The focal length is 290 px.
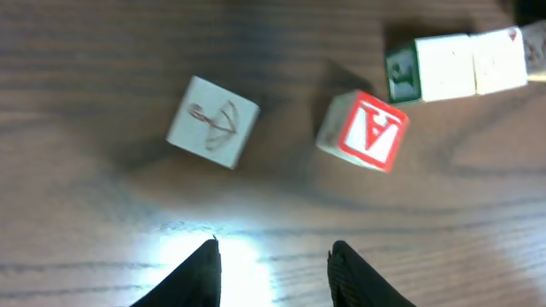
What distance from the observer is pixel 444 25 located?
0.172m

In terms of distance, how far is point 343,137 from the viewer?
0.434ft

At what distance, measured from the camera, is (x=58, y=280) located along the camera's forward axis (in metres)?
0.142

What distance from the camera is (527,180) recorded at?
189 mm

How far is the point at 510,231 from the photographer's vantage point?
0.620ft

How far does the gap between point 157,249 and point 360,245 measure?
11.5 centimetres

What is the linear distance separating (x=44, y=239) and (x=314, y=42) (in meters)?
0.171

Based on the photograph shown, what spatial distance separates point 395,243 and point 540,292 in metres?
0.120

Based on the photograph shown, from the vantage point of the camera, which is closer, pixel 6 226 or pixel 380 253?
pixel 6 226

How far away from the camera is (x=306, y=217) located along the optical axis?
6.42 inches

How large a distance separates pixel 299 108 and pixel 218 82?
0.148 ft

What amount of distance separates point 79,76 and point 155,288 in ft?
0.401

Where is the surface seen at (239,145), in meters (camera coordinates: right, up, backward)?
(-0.014, 0.003, -0.124)

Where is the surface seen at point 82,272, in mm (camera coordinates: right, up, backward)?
(-96, -60, -144)

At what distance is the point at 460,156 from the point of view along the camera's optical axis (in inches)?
7.04

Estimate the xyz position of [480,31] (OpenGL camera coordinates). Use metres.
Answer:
(0.129, 0.076, -0.176)

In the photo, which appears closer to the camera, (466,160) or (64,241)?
(64,241)

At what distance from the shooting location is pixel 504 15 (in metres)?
0.179

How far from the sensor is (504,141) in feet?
0.604

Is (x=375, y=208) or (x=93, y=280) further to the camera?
(x=375, y=208)

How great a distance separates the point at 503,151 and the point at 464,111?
0.040 metres
